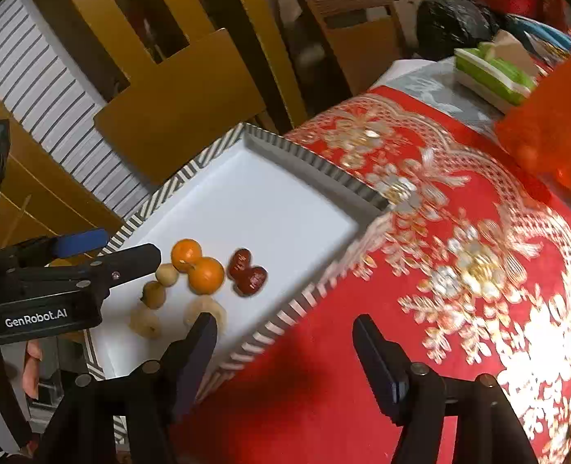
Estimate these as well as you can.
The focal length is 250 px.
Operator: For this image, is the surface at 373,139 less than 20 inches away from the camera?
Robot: Yes.
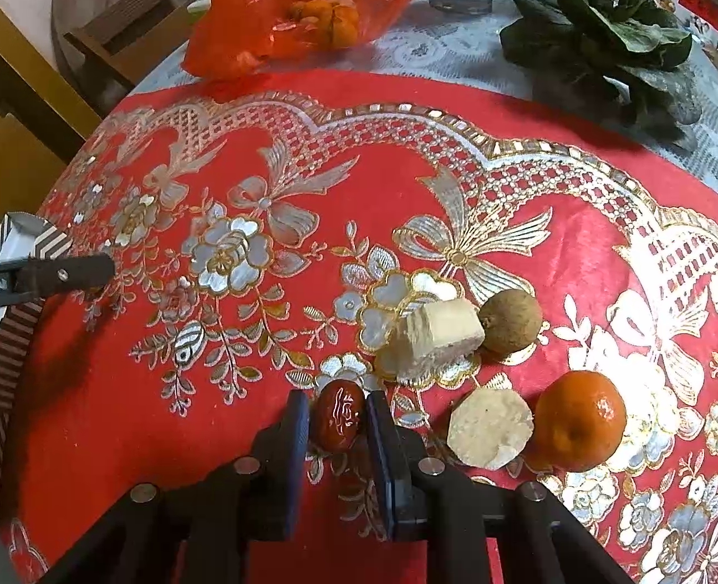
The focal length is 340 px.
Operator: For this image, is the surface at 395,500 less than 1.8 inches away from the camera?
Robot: No.
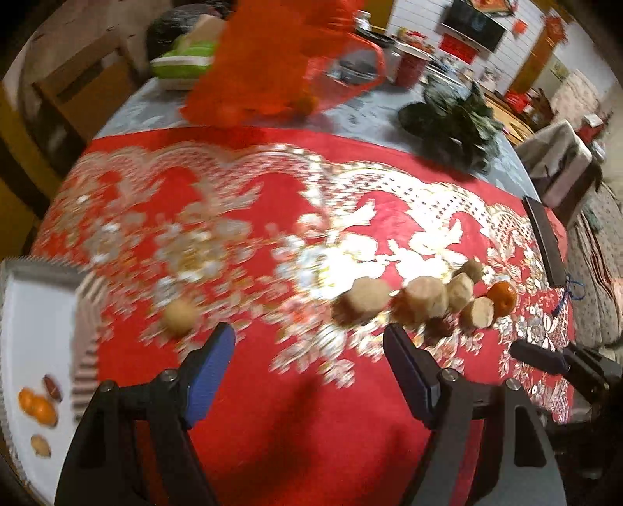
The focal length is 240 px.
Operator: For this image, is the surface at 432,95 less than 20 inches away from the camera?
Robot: Yes.
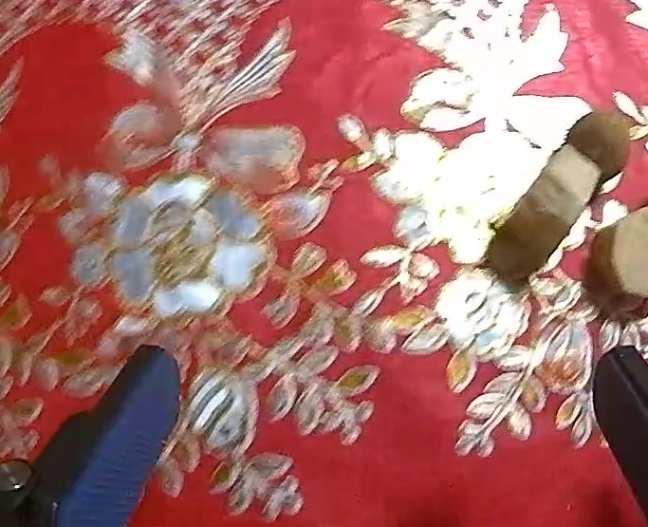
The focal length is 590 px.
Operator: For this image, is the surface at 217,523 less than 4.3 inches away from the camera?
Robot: No.
